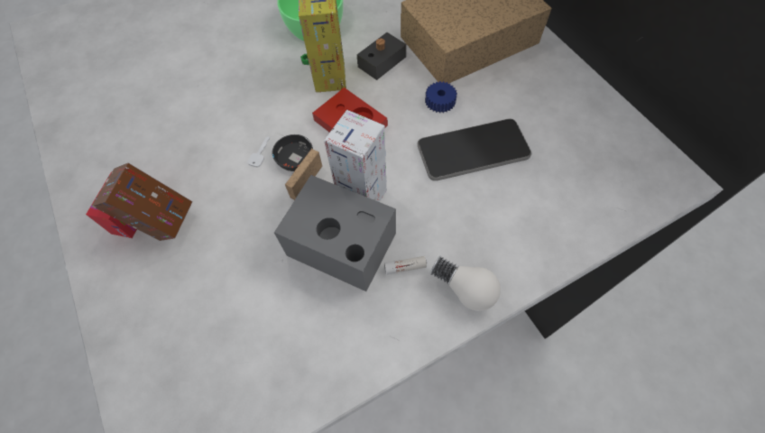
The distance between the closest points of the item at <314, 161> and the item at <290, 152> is 0.004 m.
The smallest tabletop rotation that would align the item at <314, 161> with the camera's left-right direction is 61 degrees.
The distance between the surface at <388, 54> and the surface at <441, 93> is 0.103 m.
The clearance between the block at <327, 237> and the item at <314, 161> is 0.027 m.
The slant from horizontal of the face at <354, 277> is 90 degrees.
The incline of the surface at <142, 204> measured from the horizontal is 56 degrees.
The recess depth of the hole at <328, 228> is 0.024 m.
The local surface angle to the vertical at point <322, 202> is 90 degrees.
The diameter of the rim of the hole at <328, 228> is 0.028 m.
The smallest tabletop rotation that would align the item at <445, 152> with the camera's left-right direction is 14 degrees.
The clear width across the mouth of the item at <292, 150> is 0.053 m.
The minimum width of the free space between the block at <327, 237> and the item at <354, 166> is 0.006 m.
